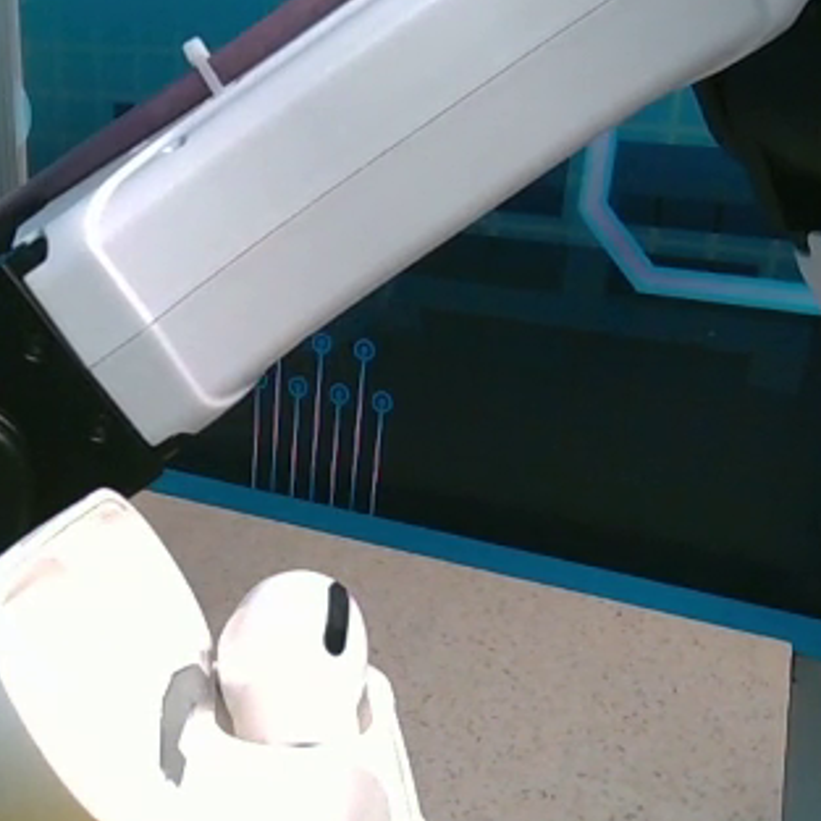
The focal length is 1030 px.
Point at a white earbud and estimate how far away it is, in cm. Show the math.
Pixel: (295, 643)
Endpoints: (216, 658), (365, 658)
Apparent size = 365 - 216 = 149 px
Physical size: about 1.4 cm
Depth = focal length * physical size / apparent size = 1030 * 1.4 / 149 = 9.7 cm
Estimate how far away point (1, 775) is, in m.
0.06
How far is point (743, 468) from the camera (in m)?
0.69
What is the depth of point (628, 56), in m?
0.21
